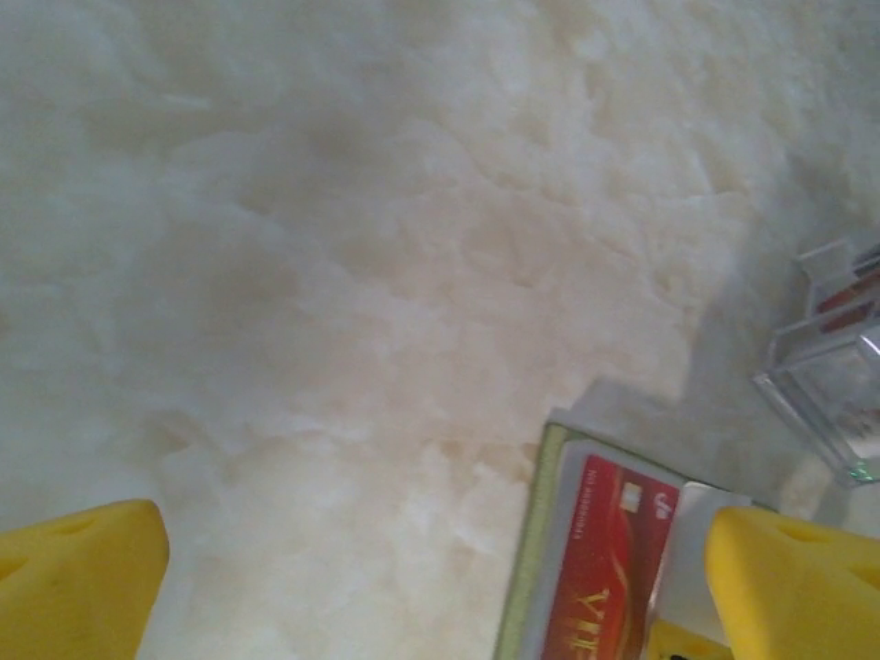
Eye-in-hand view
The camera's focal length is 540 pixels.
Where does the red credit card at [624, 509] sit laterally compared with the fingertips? Close to 77 mm right.
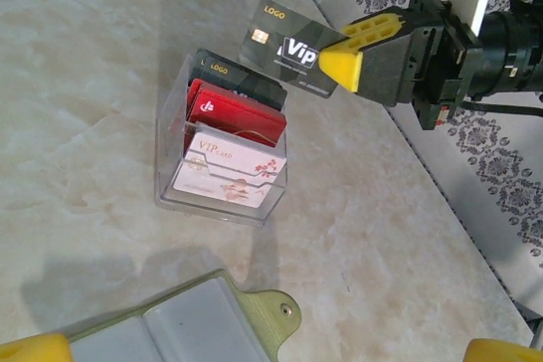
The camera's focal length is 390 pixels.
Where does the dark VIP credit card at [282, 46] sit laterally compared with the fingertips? Close to 12 mm right.
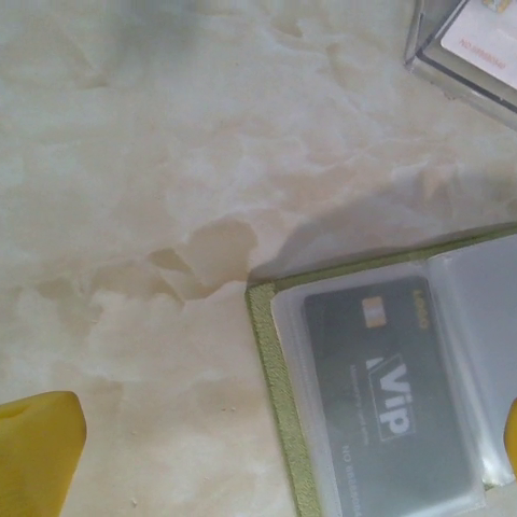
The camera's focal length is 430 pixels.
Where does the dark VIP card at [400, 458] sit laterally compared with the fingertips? Close to 39 mm right.
